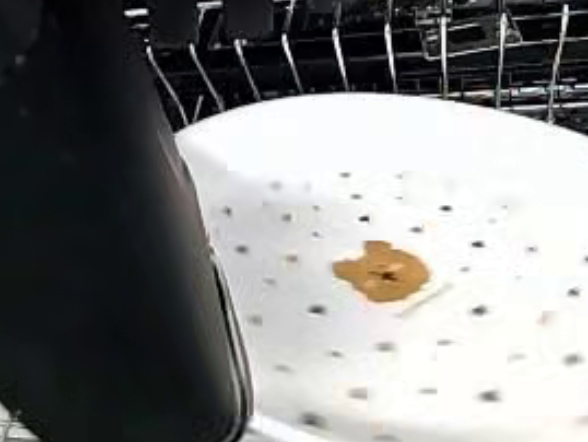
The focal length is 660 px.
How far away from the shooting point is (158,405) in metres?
0.085

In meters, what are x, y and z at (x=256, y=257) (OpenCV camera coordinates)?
(-0.015, 0.013, 0.266)

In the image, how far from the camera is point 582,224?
0.268 metres

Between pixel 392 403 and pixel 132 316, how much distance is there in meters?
0.166

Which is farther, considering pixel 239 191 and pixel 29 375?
pixel 239 191

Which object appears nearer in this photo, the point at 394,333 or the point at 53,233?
the point at 53,233

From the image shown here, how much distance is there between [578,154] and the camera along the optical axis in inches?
10.73

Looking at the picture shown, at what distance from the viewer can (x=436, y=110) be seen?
0.937 ft

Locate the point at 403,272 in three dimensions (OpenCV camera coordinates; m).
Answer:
(0.040, 0.018, 0.265)

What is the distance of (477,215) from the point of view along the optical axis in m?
0.278

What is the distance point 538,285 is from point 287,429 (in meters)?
0.111

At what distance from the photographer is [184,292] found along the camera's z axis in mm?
79

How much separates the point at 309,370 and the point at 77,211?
0.590 ft

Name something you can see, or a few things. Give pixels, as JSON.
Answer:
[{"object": "white speckled plate", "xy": [477, 309]}]

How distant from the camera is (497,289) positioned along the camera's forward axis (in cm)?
25.8

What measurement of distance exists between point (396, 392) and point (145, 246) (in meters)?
0.173

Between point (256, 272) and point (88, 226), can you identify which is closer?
point (88, 226)

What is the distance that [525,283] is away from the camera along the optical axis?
259 mm
